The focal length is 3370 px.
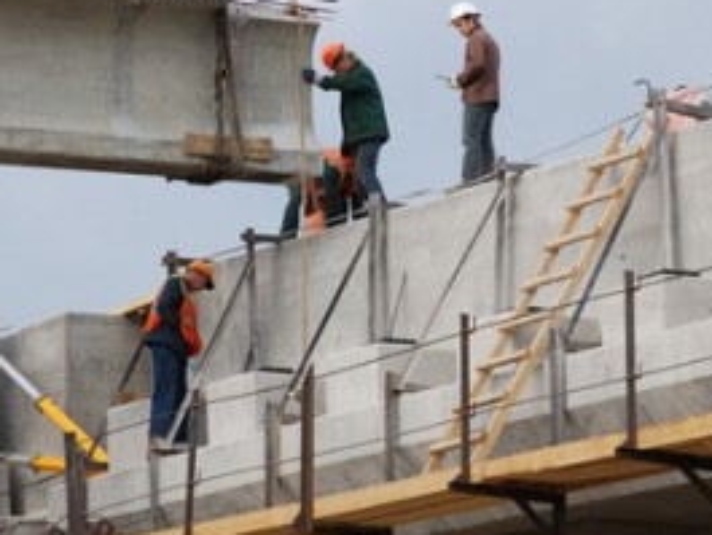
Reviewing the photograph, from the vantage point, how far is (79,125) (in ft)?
88.5

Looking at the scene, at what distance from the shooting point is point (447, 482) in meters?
21.9

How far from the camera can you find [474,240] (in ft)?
82.6

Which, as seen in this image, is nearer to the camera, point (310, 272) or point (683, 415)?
point (683, 415)

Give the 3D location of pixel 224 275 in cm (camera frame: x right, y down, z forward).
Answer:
(-111, 7, 2851)

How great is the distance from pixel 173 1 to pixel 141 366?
169 inches

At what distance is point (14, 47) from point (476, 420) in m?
6.12

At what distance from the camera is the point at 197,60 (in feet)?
90.4

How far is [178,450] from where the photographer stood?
86.6 ft

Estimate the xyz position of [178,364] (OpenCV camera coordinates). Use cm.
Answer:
(-147, 80, 2787)

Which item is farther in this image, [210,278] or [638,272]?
[210,278]

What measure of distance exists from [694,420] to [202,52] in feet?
27.8

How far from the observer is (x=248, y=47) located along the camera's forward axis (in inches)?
1091

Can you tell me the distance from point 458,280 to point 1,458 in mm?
5259

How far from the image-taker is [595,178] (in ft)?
78.4

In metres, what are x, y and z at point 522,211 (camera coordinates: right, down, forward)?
(1.22, -0.41, 24.80)

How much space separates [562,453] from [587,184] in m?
3.33

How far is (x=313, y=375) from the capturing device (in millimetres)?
23979

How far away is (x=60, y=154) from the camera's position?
2682cm

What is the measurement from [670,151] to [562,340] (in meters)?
1.90

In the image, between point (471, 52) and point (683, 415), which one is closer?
point (683, 415)
